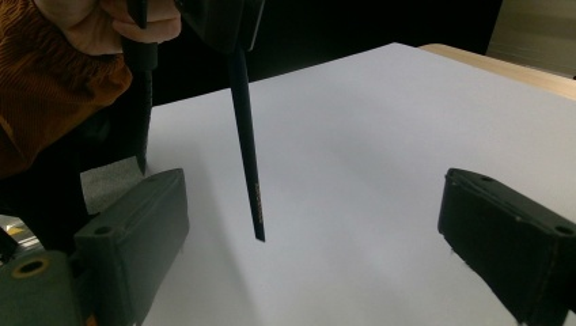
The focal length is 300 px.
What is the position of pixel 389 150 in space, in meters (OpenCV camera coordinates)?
(0.110, -0.014, 0.317)

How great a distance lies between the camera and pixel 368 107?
0.40m

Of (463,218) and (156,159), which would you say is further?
(156,159)

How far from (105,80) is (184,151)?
0.473 ft

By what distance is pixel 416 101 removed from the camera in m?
0.39

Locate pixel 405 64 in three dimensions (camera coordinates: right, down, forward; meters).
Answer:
(0.201, -0.167, 0.496)

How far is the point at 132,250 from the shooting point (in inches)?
2.53

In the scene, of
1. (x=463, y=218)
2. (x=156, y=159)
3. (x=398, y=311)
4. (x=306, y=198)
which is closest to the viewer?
(x=463, y=218)

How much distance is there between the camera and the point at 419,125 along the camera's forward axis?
13.62 inches

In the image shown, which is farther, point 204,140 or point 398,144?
point 204,140

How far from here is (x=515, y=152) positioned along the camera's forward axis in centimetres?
28.3

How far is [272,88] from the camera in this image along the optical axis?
50.0 centimetres

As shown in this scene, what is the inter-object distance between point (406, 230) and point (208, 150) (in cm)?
25.0

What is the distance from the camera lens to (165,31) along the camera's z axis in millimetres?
200

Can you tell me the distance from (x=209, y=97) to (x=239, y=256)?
34.8 centimetres

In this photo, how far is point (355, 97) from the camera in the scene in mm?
428

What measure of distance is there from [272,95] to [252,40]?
361 millimetres

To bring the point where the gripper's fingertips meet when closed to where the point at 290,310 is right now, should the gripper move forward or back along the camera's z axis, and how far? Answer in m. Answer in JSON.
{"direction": "forward", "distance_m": 0.083}

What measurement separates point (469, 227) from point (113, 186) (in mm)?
1681

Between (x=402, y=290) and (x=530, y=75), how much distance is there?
0.44 m

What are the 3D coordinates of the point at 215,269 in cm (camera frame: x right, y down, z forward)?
(-5.6, 8.4, 23.0)

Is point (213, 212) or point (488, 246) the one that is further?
point (213, 212)

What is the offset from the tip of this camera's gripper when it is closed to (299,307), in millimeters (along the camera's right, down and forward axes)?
(0, 89, 84)

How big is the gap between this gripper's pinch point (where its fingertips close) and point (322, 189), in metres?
0.17

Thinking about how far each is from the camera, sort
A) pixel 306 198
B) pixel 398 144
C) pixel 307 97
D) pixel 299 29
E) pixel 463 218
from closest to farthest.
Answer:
1. pixel 463 218
2. pixel 306 198
3. pixel 398 144
4. pixel 307 97
5. pixel 299 29

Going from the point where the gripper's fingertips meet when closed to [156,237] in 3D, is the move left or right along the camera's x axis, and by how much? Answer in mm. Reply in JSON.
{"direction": "left", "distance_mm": 42}

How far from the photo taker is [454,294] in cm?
18.7
